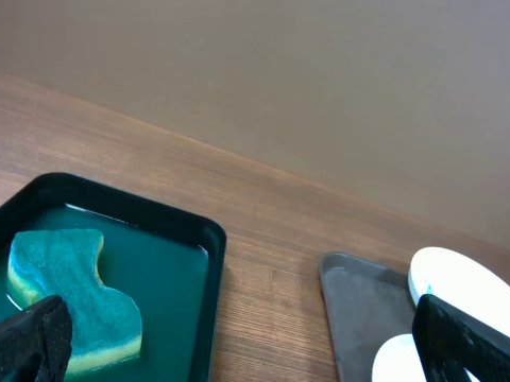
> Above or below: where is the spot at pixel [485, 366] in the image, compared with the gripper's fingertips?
Below.
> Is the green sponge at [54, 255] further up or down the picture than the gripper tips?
Up.
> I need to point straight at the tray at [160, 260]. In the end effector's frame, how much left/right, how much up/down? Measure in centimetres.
Left 7.9 centimetres; down 13.3 centimetres.
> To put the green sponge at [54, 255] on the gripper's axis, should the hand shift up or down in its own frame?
Down.
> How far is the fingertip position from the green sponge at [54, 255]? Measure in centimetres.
About 21.4 centimetres.
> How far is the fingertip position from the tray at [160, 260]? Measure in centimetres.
About 25.1 centimetres.
